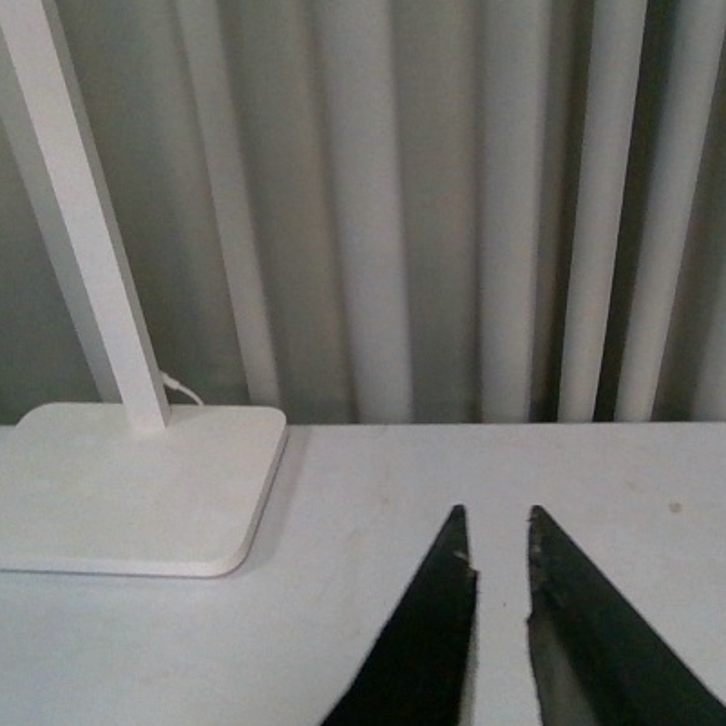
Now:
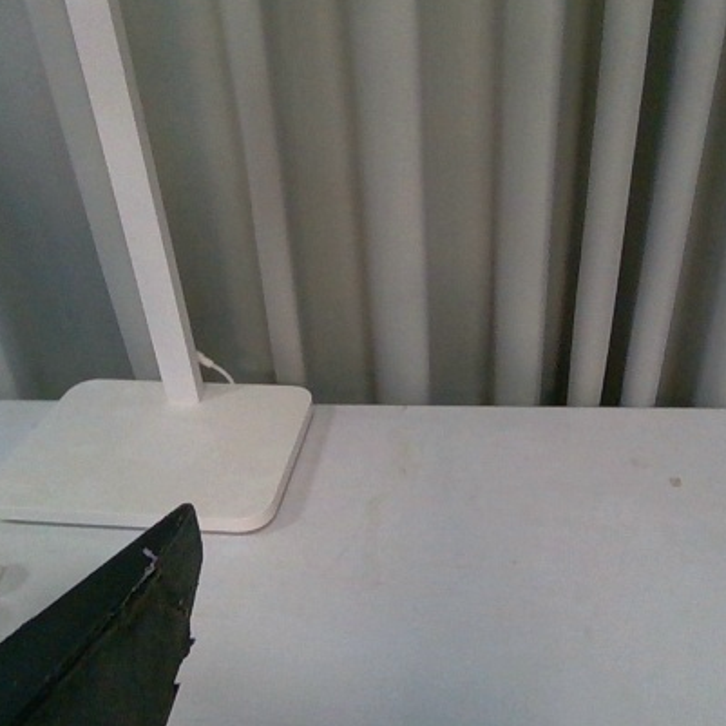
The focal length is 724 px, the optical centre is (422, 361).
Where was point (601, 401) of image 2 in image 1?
[595, 415]
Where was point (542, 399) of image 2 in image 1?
[531, 414]
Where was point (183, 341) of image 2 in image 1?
[144, 361]
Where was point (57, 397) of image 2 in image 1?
[13, 423]
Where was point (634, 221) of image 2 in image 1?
[628, 226]
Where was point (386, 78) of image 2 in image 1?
[357, 76]
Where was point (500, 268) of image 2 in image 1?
[485, 277]
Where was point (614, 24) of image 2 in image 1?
[606, 14]
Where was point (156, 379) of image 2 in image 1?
[118, 402]
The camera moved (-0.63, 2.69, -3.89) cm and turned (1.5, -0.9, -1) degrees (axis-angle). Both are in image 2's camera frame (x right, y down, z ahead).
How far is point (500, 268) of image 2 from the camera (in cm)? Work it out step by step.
Same point in image 1: (485, 277)
Lens distortion: small
With the camera's turn undone = (485, 277) rotated by (-1.5, 0.9, 1) degrees = (498, 297)
Disparity in y = 297 − 268 = 29 px
Pixels from centre = 297 − 361 = -64 px
Depth = (focal length × move down − pixels from centre × move ahead) ÷ disparity = (724 × 2.69 − (-64) × (-3.89)) ÷ 29 = (1947.56 − 248.96) ÷ 29 = 1698.6 ÷ 29 = 58.6 cm
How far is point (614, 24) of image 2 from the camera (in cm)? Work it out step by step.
Same point in image 1: (606, 14)
Lens distortion: small
With the camera's turn undone = (606, 14) rotated by (-1.5, 0.9, 1) degrees = (622, 39)
Disparity in y = 39 − 24 = 15 px
Pixels from centre = 39 − 361 = -322 px
Depth = (focal length × move down − pixels from centre × move ahead) ÷ disparity = (724 × 2.69 − (-322) × (-3.89)) ÷ 15 = (1947.56 − 1252.58) ÷ 15 = 694.98 ÷ 15 = 46.3 cm
